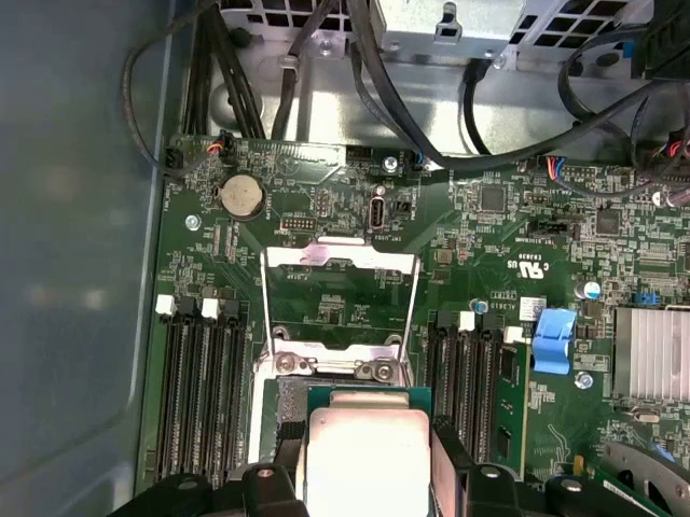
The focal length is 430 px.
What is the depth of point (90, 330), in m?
0.160
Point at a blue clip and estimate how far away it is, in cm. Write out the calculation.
Position in the image: (552, 339)
Opposite edges: (548, 373), (556, 308)
Span in pixels = √((556 - 548)² + (373 - 308)²) = 65 px
Real span ≈ 3.1 cm
Depth = focal length · real span / span in pixels = 430 · 3.1 / 65 = 20.5 cm
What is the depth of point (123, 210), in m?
0.179
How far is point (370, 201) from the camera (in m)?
0.199
